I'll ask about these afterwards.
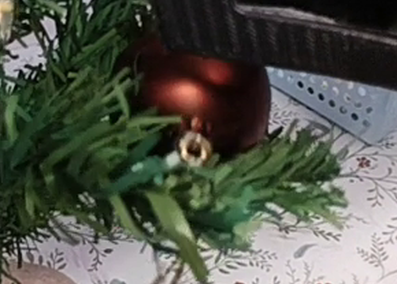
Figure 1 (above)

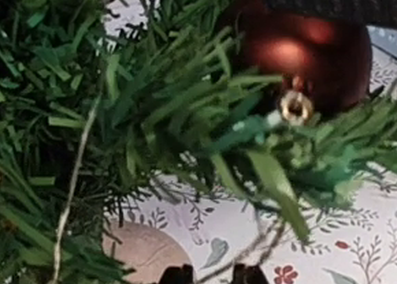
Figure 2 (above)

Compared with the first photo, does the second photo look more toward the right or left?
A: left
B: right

A

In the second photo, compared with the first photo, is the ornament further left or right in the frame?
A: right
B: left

A

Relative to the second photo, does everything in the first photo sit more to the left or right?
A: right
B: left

B

